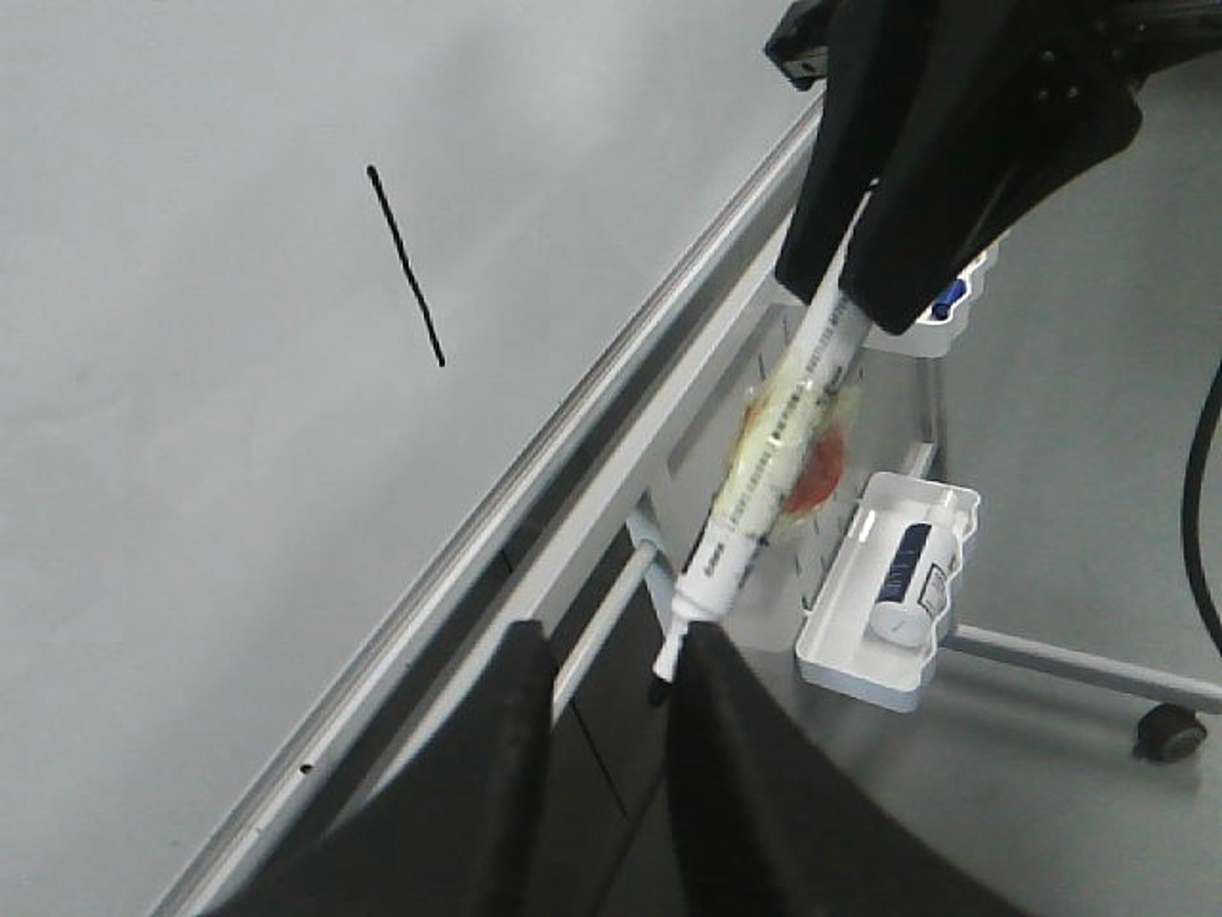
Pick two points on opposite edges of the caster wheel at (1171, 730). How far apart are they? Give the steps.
Actual size ≈ 5.9 cm
Opposite edges: (1166, 763), (1175, 706)
Size in the image = sqrt((1175 - 1166)^2 + (763 - 706)^2) = 58 px
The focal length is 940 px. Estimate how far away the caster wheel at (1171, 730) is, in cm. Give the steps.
Depth = focal length * actual size / size in the image = 940 * 5.9 / 58 = 95.6 cm
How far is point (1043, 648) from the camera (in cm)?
104.5
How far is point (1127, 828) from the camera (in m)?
0.949
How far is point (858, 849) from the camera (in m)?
0.070
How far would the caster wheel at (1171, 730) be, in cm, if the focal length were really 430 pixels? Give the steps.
Depth = focal length * actual size / size in the image = 430 * 5.9 / 58 = 43.7 cm
